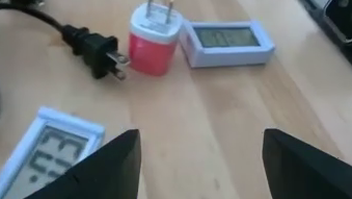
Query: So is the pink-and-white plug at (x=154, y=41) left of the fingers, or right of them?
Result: Left.
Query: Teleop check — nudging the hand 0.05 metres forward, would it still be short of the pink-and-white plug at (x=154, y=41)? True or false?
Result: True.
